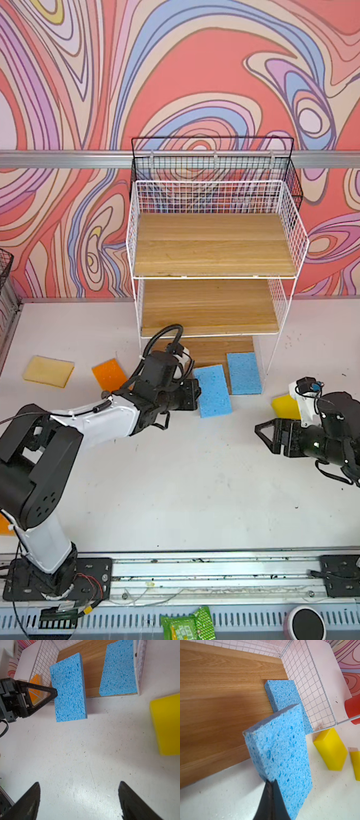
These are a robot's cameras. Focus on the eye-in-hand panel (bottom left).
Query: Could you check which is nearer to the camera, pixel (157, 778) or pixel (119, 673)?
A) pixel (157, 778)
B) pixel (119, 673)
Result: A
Query: How far does the camera sit from pixel (99, 747)?
A) 9.3 inches
B) 2.4 inches
C) 1.2 inches
D) 4.7 inches
Result: A
Query: Checking: how far is pixel (146, 768) from my camera right now?
A) 3.5 inches
B) 7.5 inches
Result: B
